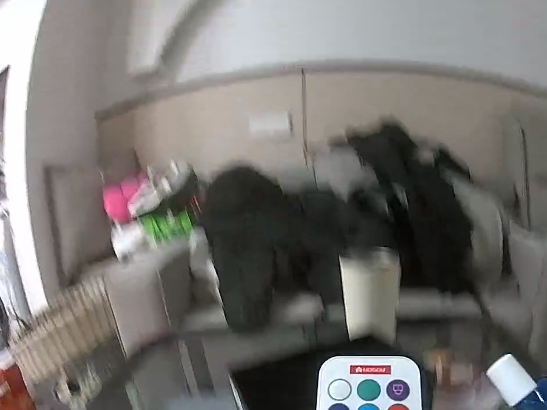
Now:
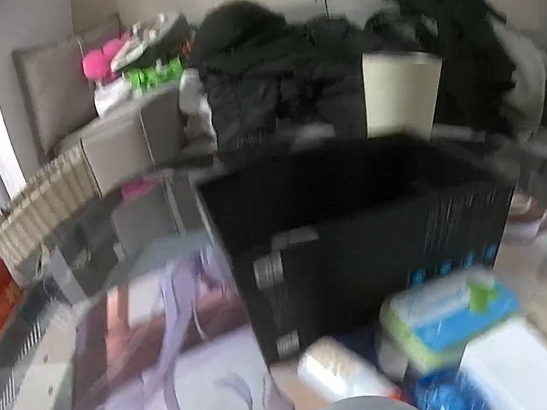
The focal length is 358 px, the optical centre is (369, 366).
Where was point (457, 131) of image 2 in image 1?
[424, 300]
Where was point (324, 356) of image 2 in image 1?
out of view
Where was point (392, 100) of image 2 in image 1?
[364, 302]
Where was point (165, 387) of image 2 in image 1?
out of view
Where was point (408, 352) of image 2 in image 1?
out of view
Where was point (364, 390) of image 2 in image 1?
out of view
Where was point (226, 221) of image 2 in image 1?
[247, 405]
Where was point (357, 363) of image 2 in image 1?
out of view
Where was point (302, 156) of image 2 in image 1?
[299, 361]
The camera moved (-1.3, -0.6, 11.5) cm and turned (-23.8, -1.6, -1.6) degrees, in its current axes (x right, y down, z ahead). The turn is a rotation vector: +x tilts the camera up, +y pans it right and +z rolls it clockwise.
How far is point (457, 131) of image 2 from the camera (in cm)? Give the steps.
Match in image 1: (424, 300)
Lens distortion: too large to triangulate
Estimated depth: about 67.2 cm
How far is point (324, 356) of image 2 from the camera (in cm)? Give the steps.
Match in image 1: out of view, so can't triangulate
Estimated depth: about 17.4 cm
